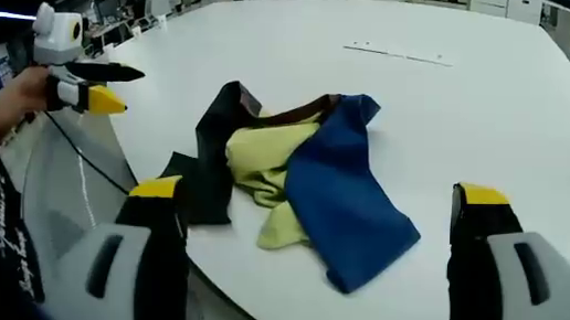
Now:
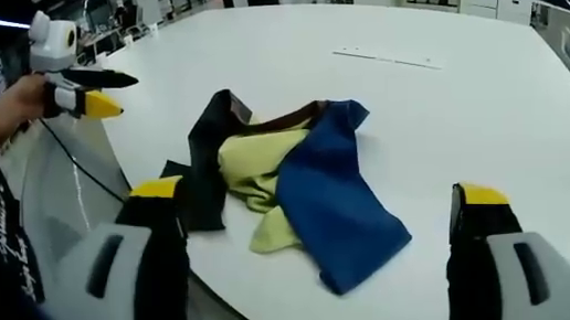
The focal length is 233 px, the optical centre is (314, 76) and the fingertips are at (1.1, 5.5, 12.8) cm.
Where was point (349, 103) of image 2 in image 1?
[361, 97]
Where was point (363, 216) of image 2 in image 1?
[372, 213]
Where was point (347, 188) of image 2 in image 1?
[356, 184]
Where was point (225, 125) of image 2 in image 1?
[234, 117]
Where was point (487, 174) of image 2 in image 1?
[493, 174]
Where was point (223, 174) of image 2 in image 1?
[231, 168]
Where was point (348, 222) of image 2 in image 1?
[356, 218]
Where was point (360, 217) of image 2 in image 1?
[369, 214]
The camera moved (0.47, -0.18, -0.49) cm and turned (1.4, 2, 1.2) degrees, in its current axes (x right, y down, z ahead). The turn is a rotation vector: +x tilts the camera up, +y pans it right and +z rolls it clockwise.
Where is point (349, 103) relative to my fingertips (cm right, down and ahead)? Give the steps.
Match in image 1: (361, 97)
Lens distortion: small
Corrected for the turn = (361, 97) rotated by (-1.4, -2, -1.2) degrees = (353, 102)
Disparity in x = 353 - 349 = 4 px, too small to triangulate
Depth by eye ≈ 29.1 cm
Right of the camera = (x - centre x) × depth / focal length = (349 - 314) × 29.1 / 233 = 4.4 cm
Down from the camera = (y - centre y) × depth / focal length = (103 - 76) × 29.1 / 233 = 3.4 cm
From the fingertips = (right, down, depth) - fingertips = (4.4, 3.4, 29.1) - (1.1, 5.5, 12.8) = (3.3, -2.1, 16.3) cm
Between the fingers? no
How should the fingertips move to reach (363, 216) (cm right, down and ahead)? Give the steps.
Match in image 1: (372, 213)
Lens distortion: too large to triangulate
Depth by eye ≈ 21.4 cm
Right of the camera ≈ 5.3 cm
Down from the camera ≈ 15.2 cm
From the fingertips = (right, down, depth) - fingertips = (5.3, 15.2, 21.4) - (1.1, 5.5, 12.8) = (4.2, 9.7, 8.6) cm
Between the fingers? no
